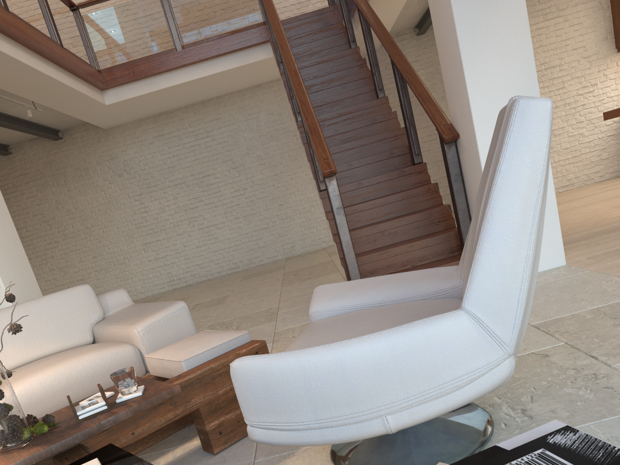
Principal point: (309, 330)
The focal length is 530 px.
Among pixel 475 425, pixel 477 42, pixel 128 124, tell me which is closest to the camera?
pixel 475 425

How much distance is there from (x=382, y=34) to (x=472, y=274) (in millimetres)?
4304

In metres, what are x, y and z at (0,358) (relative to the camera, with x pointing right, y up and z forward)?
(-1.82, -0.16, 3.10)

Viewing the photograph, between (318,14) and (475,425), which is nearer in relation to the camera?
(475,425)

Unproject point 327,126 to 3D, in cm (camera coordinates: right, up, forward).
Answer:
(19, 217, 558)

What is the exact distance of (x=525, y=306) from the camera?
1.39 metres

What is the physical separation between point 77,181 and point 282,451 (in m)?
8.49

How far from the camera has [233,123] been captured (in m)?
8.83

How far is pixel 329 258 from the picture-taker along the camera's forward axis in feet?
25.1

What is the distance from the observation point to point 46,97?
6.38 meters

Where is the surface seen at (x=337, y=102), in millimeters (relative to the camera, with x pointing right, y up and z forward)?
(301, 2499, 5763)

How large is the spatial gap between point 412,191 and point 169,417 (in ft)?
10.7

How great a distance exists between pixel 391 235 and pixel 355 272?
0.61 metres

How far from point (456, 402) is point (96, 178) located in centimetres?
903

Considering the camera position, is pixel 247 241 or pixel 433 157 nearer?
pixel 433 157

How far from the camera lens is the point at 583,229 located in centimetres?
465

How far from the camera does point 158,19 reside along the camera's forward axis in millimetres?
7150

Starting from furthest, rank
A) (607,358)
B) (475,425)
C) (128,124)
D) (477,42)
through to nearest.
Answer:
(128,124), (477,42), (607,358), (475,425)

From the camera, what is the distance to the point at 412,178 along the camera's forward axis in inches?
188

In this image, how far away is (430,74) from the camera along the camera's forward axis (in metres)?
8.74

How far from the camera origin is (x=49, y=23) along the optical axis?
6010 mm

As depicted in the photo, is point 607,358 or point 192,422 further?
point 192,422

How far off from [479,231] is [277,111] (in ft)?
27.0
